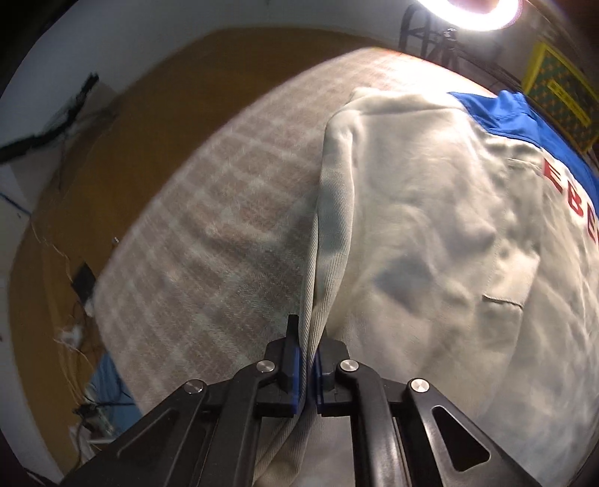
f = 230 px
Input: Where in the image can you see the cream-white cotton jacket?
Output: (431, 232)
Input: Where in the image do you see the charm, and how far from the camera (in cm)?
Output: Not in frame.
Input: Find the pink-and-white checked woollen blanket. Give the pixel, then the depth in cm.
Output: (225, 225), 18.0 cm
Input: How far would I have to move to get from point (471, 318) to point (439, 233) in a straight line? Give it in cm. Digits only.
Output: 5.8
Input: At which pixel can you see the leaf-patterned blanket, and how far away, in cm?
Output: No leaf-patterned blanket visible.
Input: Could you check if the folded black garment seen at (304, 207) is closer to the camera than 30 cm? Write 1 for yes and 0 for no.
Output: Not visible.
Input: If I'm looking through this camera, how far away is point (140, 313)? Give it in cm. Digits only.
Output: 17.2
